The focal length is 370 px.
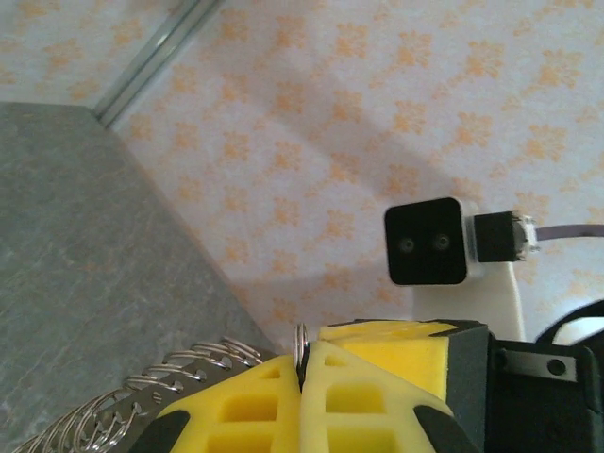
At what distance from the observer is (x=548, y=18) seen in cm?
47.5

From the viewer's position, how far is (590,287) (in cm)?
54.3

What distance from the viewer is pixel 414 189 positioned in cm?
57.6

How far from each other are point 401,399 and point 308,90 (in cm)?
57.4

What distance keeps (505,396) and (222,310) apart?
1.682 feet

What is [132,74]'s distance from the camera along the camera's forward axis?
2.042 ft

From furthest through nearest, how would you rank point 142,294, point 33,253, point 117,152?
point 117,152 > point 142,294 > point 33,253

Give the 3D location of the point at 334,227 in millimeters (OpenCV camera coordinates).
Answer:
(63, 1, 627)

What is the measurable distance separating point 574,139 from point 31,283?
0.693 meters

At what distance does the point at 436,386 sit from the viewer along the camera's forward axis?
4.04 inches

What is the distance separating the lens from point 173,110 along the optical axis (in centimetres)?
65.0

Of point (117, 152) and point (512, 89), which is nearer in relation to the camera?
point (512, 89)

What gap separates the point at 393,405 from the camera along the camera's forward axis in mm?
59

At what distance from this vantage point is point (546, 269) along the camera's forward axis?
1.812ft

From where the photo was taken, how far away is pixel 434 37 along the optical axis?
0.515m

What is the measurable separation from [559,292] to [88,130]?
78.4 cm

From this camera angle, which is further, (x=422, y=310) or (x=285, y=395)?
(x=422, y=310)

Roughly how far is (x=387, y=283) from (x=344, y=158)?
222 millimetres

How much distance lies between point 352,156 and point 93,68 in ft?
1.389

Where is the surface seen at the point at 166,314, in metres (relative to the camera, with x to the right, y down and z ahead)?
(-0.181, 0.121, 0.513)

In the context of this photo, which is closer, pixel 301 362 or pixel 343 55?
pixel 301 362

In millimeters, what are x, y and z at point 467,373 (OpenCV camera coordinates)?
(54, 46, 117)

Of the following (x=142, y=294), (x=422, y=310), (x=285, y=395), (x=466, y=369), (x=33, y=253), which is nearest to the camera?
(x=285, y=395)
